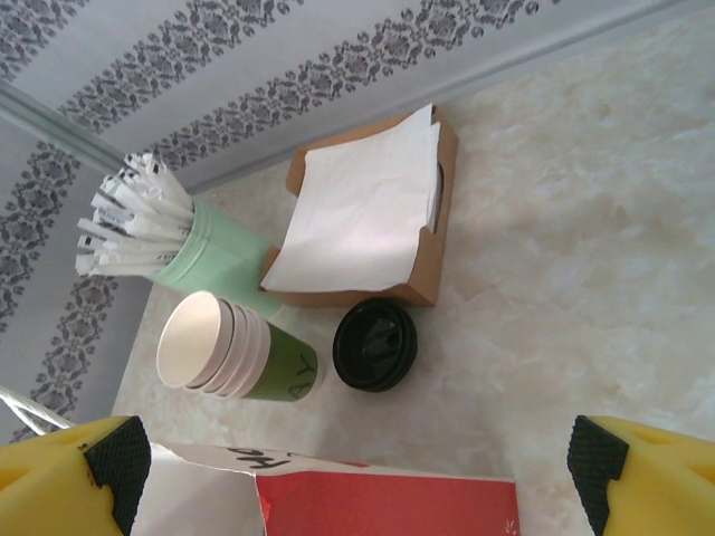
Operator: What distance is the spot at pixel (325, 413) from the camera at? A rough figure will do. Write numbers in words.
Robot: forty-six centimetres
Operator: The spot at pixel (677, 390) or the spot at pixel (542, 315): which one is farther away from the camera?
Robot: the spot at pixel (542, 315)
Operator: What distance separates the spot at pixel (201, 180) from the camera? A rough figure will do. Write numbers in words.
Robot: eighty-five centimetres
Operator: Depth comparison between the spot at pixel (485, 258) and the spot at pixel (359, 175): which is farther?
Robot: the spot at pixel (359, 175)
